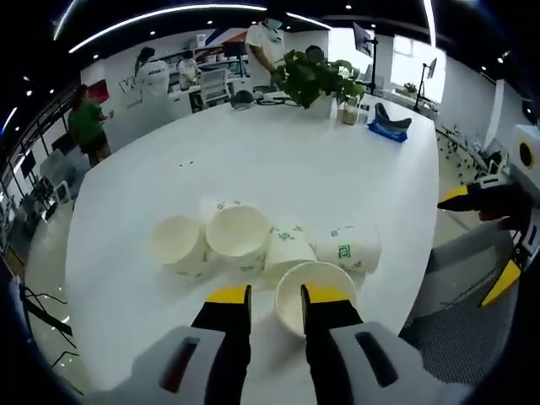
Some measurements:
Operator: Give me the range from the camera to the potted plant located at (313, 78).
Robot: About 52.9 cm from the camera.
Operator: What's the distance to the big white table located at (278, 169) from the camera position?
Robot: The depth is 42.3 cm.
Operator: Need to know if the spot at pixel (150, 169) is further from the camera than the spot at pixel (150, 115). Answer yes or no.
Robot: No
